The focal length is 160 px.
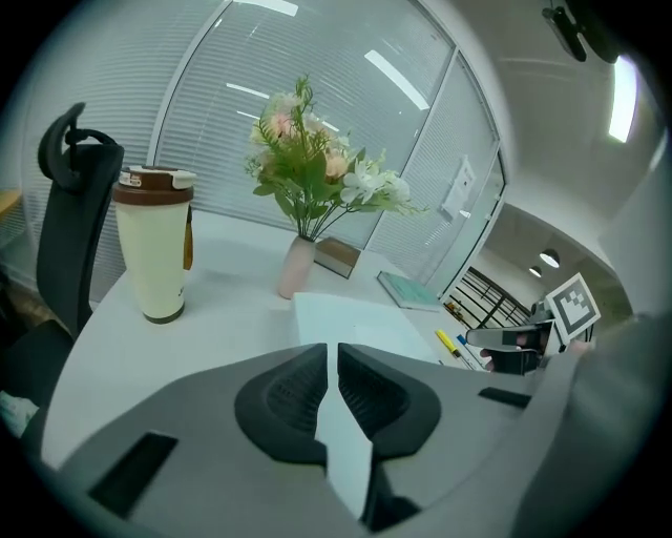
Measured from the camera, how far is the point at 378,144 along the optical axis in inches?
25.88

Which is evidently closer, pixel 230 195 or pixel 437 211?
pixel 230 195

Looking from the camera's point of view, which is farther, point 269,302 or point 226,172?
point 226,172

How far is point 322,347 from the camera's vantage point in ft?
0.33

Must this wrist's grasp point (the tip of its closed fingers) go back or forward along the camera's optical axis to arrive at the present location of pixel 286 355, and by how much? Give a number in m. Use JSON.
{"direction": "back", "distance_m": 0.022}

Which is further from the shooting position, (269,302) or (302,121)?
(269,302)

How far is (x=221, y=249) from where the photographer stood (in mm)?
363

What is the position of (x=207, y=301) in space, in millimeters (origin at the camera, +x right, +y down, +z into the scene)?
(-215, 59, 226)

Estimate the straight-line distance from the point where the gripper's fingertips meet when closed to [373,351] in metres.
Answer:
0.02

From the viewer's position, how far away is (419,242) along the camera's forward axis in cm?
119.4

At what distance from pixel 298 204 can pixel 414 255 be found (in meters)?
1.25

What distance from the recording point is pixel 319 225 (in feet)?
0.92

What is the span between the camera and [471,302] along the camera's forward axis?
85.70 inches

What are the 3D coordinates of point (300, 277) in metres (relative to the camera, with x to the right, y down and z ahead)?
(-0.063, 0.022, 0.296)

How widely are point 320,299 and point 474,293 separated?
315.2cm

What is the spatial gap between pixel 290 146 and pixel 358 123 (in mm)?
670

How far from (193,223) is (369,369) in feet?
2.00

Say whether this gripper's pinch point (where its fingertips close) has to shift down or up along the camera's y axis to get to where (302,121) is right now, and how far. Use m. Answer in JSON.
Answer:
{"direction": "up", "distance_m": 0.211}

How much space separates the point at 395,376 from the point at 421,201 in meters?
1.18

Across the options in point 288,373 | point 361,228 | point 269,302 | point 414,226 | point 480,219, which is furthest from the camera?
point 480,219

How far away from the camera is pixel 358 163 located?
18.9 cm

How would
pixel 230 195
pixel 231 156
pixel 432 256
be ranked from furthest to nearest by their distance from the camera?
1. pixel 432 256
2. pixel 230 195
3. pixel 231 156

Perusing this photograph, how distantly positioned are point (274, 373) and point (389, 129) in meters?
0.97

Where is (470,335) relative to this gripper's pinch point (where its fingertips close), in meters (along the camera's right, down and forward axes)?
(0.198, 0.051, 0.075)

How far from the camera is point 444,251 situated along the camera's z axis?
148.5cm

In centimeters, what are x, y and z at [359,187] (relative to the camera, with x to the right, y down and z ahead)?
(3.3, -10.2, 19.2)

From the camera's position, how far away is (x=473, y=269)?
2239 mm
